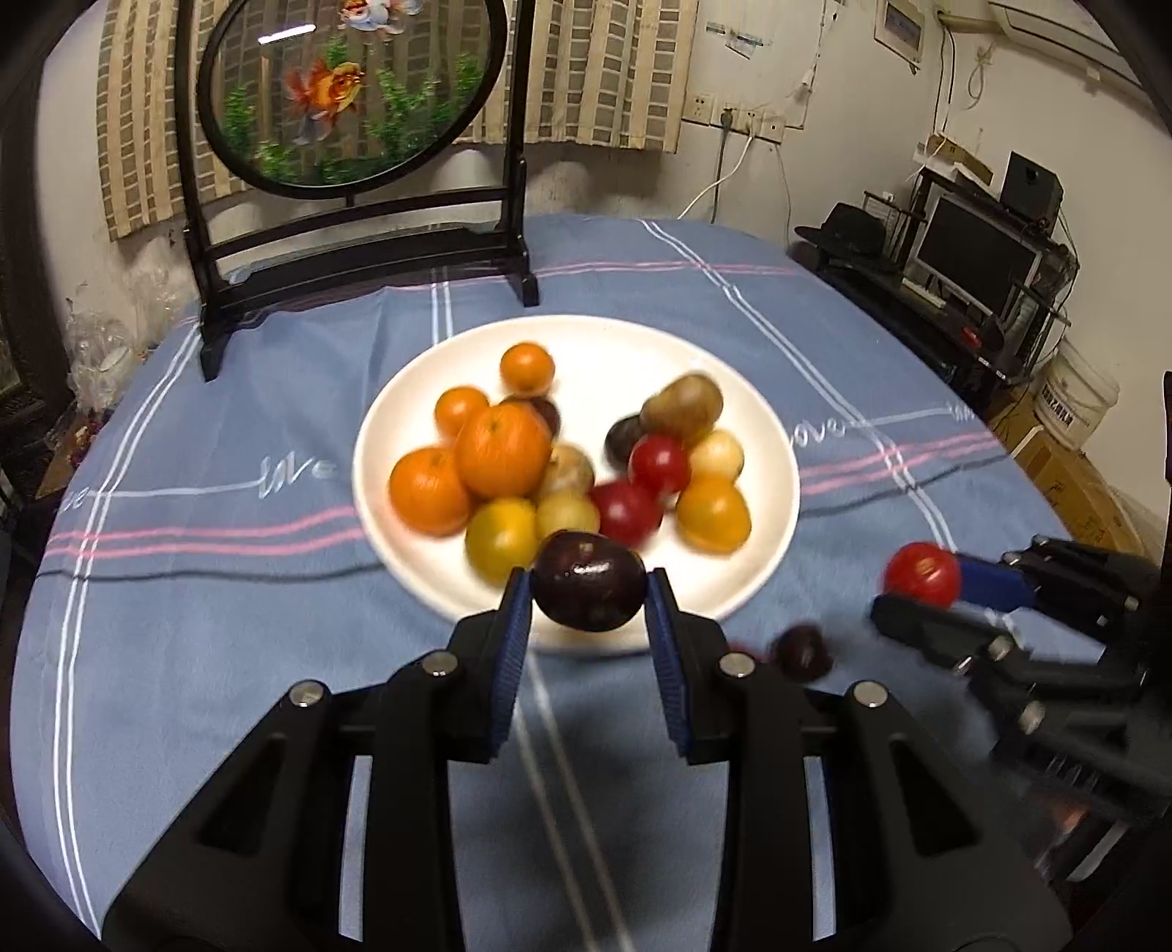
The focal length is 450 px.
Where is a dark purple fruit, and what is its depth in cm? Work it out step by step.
Location: (587, 580)
Edge pixels: (576, 629), (600, 535)
Span in pixels = sqrt((600 - 576)^2 + (629 - 535)^2) = 97 px
True span: about 2.5 cm
Depth = focal length * true span / span in pixels = 450 * 2.5 / 97 = 11.6 cm
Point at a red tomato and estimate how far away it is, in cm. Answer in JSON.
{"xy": [925, 573], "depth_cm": 11.0}
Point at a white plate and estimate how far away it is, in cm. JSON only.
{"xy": [612, 365], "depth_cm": 33.2}
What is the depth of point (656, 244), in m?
0.537
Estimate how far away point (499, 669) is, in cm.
8.0
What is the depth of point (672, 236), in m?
0.568
